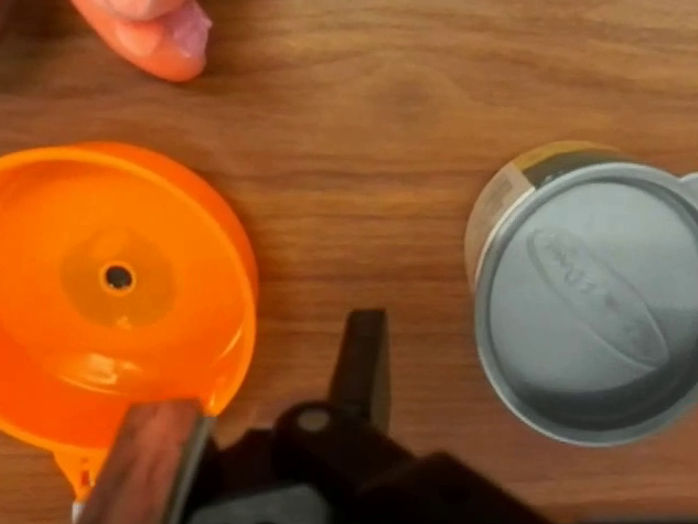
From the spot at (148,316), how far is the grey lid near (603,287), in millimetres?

139

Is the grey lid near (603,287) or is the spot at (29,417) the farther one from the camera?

spot at (29,417)

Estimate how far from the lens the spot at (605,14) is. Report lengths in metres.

0.230

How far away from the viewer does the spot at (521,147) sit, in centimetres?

24.2

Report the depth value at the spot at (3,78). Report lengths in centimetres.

25.1

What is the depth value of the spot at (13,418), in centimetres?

24.4

